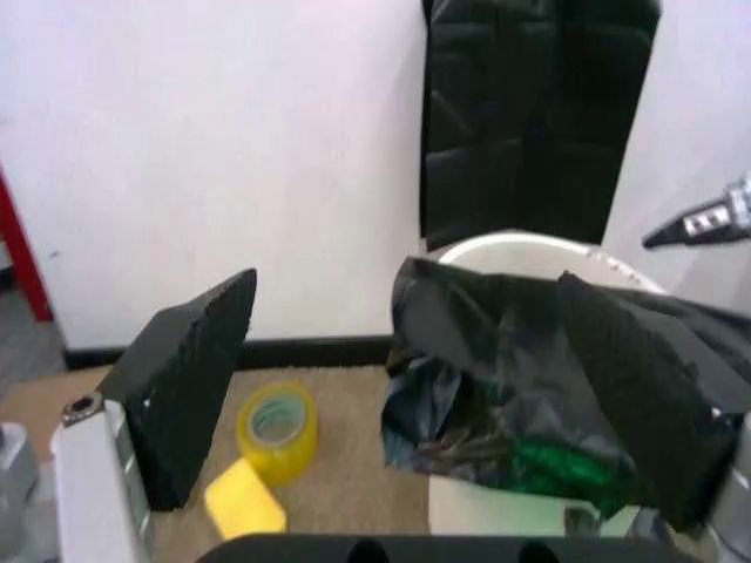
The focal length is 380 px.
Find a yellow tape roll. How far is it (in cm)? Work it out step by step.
Location: (277, 419)
Endpoints: (236, 433), (317, 433)
Span in pixels = 317 − 236 = 81 px
Physical span ≈ 12.0 cm
Depth = focal length × physical span / span in pixels = 380 × 12.0 / 81 = 56.3 cm
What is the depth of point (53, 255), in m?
0.611
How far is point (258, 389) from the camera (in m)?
0.681
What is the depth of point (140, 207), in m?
0.589
